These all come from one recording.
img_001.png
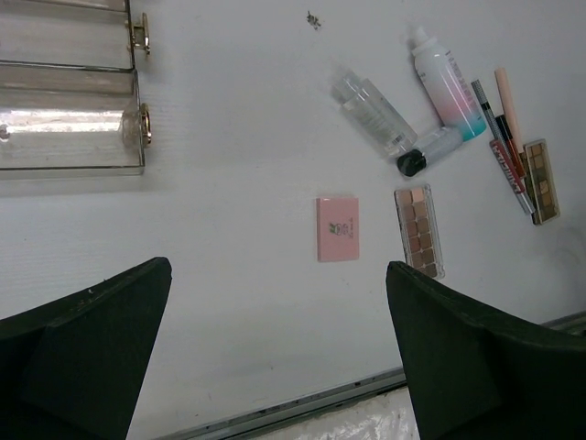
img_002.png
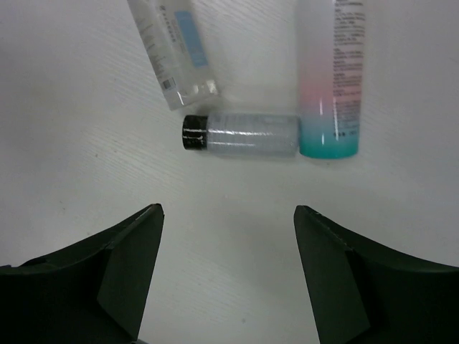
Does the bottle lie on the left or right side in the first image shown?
right

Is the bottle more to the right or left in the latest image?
right

